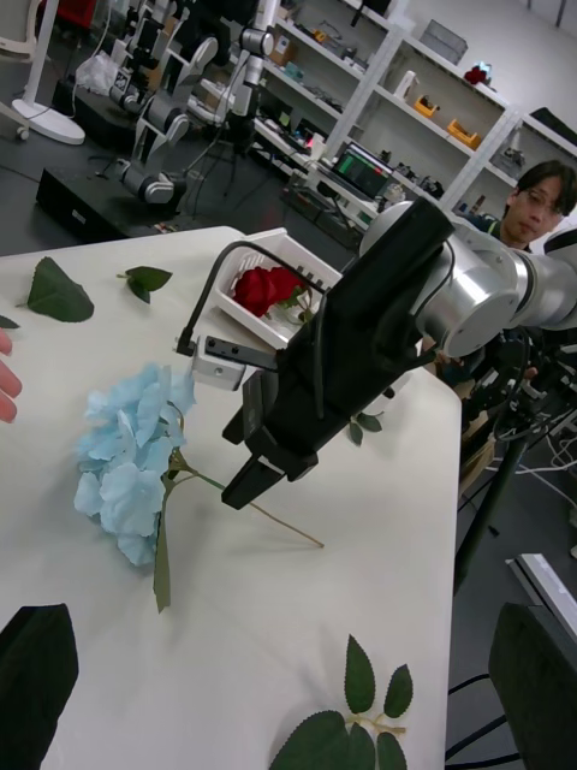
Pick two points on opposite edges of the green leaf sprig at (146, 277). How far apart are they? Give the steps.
Physical size ≈ 5.0 cm
Endpoints: (134, 268), (159, 288)
Size in pixels = √((159 − 134)² + (288 − 268)²) = 32 px
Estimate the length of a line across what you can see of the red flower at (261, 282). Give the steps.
Physical size ≈ 7.8 cm
Endpoints: (249, 269), (278, 301)
Size in pixels = √((278 − 249)² + (301 − 269)²) = 43 px
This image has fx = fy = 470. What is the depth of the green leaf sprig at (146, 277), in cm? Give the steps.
Distance = focal length × physical size ÷ size in pixels = 470 × 5.0 ÷ 32 = 73.4 cm
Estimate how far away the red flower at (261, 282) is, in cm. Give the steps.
Distance = focal length × physical size ÷ size in pixels = 470 × 7.8 ÷ 43 = 85.3 cm
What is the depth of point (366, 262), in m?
0.34
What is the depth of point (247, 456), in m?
0.58
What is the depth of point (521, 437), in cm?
120.6
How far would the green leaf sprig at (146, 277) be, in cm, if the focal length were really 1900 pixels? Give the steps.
Distance = focal length × physical size ÷ size in pixels = 1900 × 5.0 ÷ 32 = 296.9 cm
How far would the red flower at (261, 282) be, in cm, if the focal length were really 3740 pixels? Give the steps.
Distance = focal length × physical size ÷ size in pixels = 3740 × 7.8 ÷ 43 = 678.4 cm
